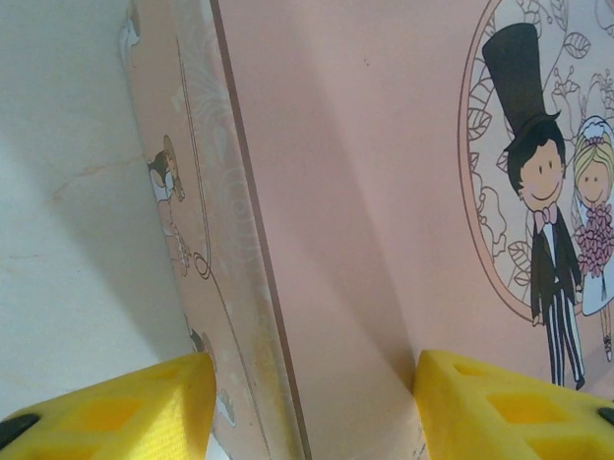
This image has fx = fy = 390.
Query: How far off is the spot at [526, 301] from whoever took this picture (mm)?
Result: 116mm.
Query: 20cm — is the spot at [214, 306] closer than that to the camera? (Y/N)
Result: Y.
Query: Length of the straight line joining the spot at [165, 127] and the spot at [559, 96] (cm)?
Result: 11.6cm.
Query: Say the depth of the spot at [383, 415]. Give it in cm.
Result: 9.1cm.
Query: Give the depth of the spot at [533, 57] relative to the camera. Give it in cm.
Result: 10.9cm.
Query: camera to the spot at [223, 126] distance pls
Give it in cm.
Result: 7.0cm.
